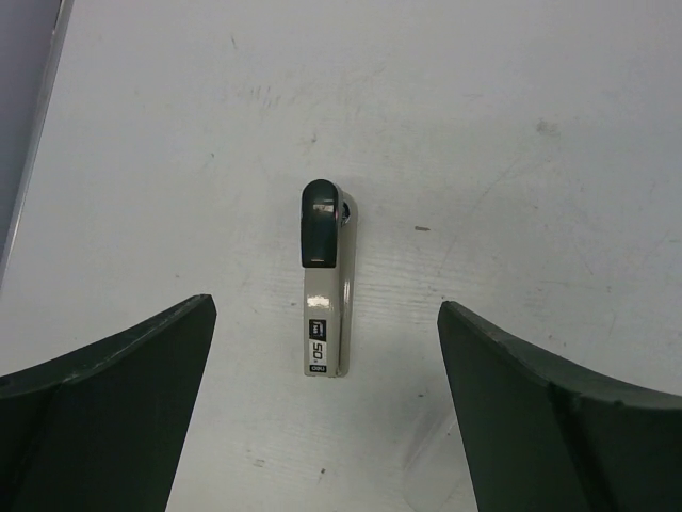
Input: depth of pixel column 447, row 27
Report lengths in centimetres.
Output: Looks like 37 centimetres.
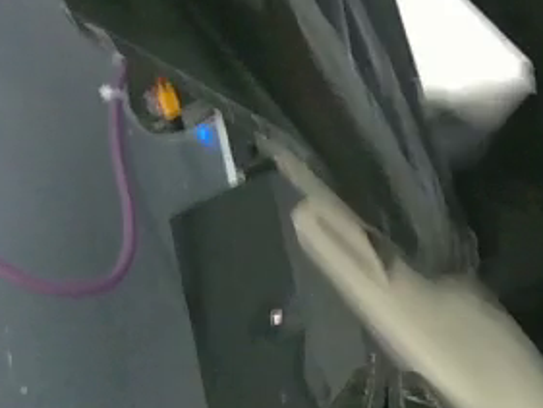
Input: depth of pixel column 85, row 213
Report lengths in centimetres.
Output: Looks like 52 centimetres.
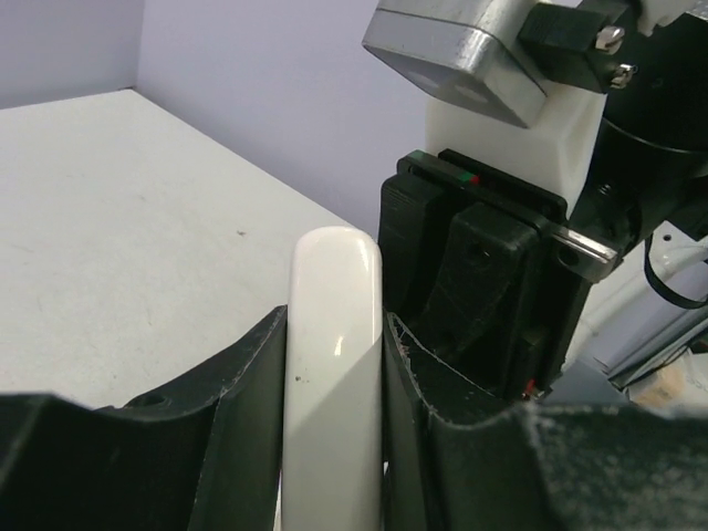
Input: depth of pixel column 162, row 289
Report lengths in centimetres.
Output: Looks like 49 centimetres.
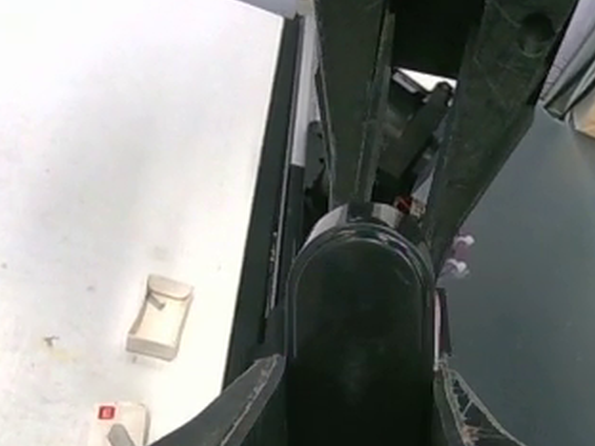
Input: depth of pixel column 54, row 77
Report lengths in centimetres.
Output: Looks like 61 centimetres.
